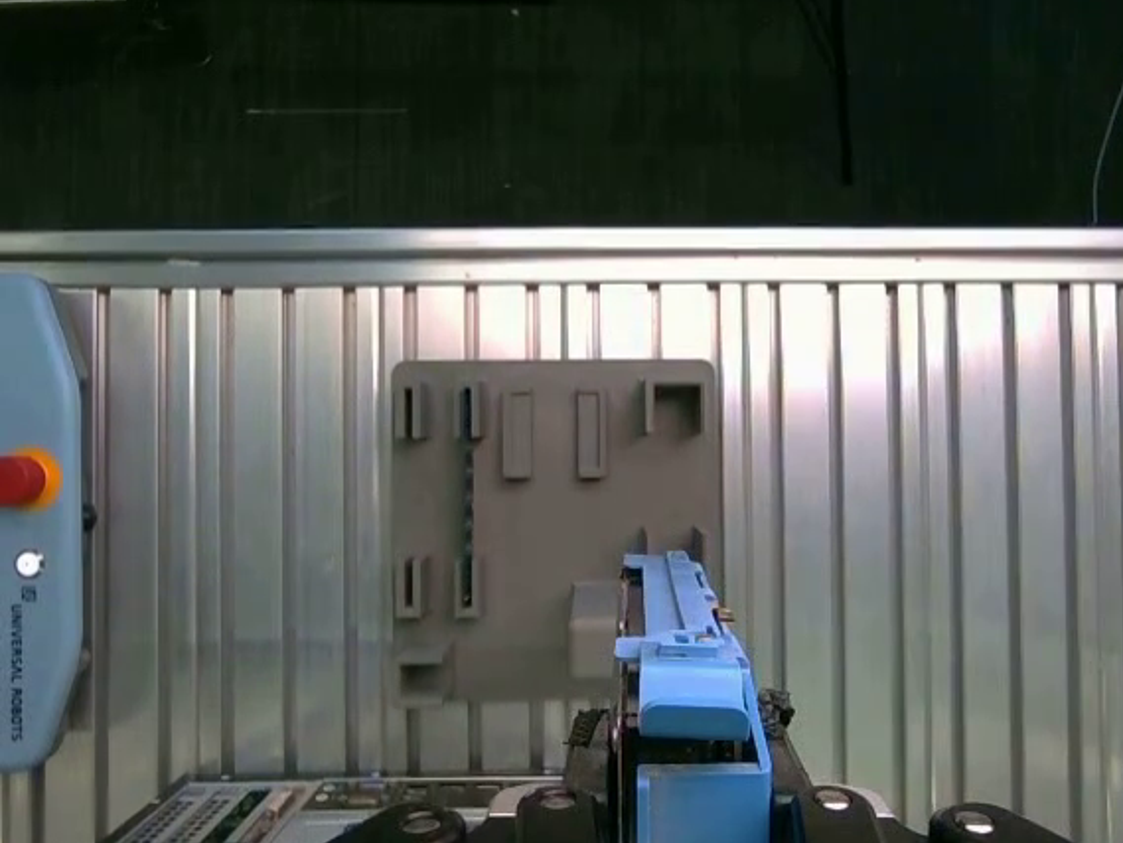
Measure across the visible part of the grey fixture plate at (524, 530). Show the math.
Actual size ≈ 21.4 cm
Edge pixels: (554, 363), (556, 696)
Size in pixels = √((556 - 554)² + (696 - 363)²) = 333 px
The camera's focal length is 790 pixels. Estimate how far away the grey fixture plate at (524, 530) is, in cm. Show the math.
Distance from the camera = focal length · actual size / size in pixels = 790 · 21.4 / 333 = 50.8 cm
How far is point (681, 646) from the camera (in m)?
0.152
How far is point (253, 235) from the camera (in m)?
0.502
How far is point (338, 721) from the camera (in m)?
0.498
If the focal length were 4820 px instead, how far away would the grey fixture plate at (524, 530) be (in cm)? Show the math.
Distance from the camera = focal length · actual size / size in pixels = 4820 · 21.4 / 333 = 309.8 cm
